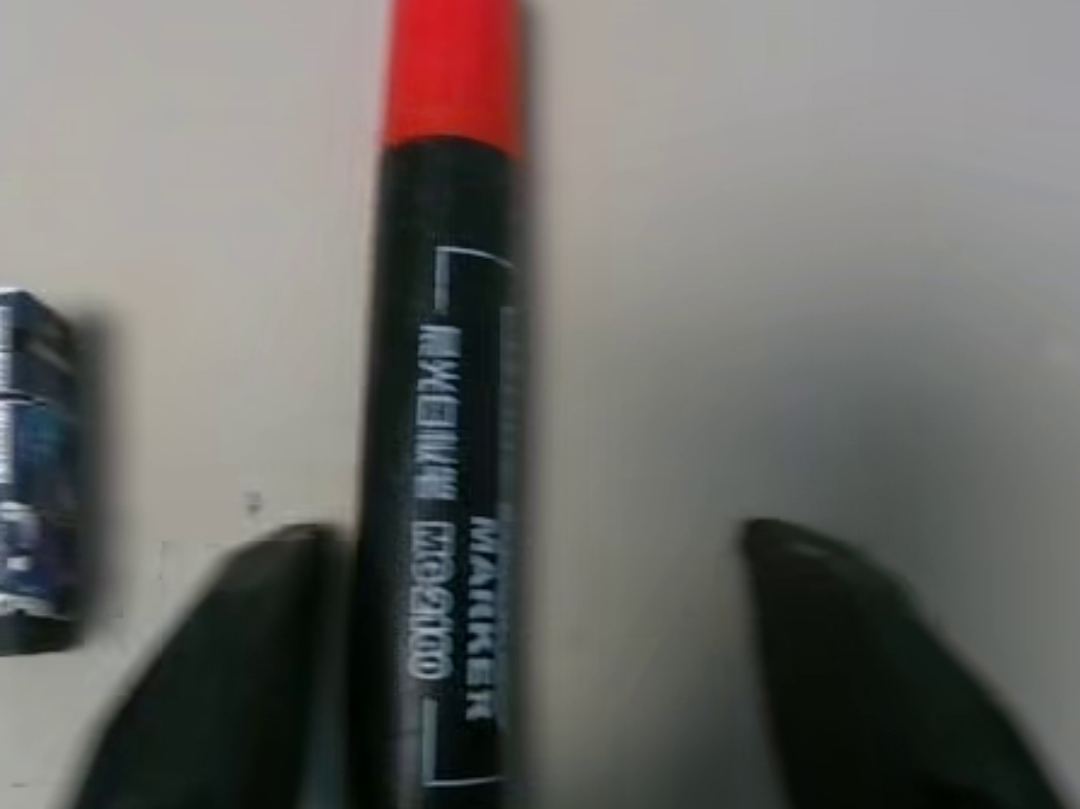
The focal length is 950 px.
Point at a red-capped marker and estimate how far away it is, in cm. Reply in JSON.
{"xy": [431, 682], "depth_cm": 10.0}
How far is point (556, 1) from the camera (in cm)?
13.0
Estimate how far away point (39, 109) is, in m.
0.13
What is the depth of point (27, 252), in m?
0.12
